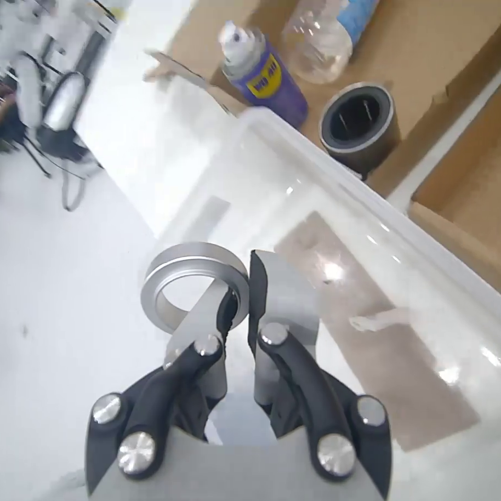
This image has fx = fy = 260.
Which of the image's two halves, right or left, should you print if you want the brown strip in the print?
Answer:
right
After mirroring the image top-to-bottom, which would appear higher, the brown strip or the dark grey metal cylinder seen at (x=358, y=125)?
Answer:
the brown strip
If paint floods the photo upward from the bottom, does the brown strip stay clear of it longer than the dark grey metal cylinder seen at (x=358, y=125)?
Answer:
no
